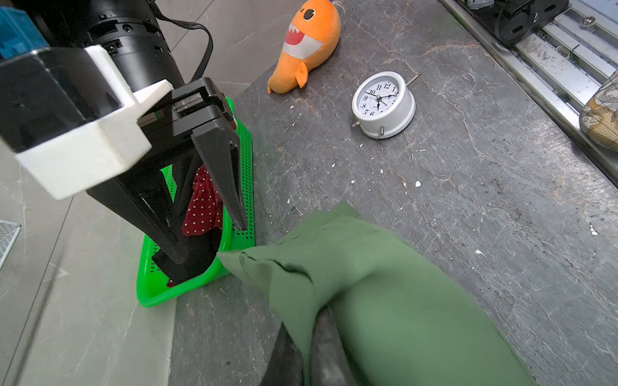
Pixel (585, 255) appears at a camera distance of 231 millimetres.
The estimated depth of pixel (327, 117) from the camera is 473 millimetres.
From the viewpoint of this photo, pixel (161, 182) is 202 millimetres away.
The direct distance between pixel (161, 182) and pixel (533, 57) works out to 431 millimetres.
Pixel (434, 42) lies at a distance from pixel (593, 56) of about 186 millimetres.
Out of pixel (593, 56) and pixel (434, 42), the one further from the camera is pixel (434, 42).
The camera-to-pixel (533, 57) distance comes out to 298 millimetres.
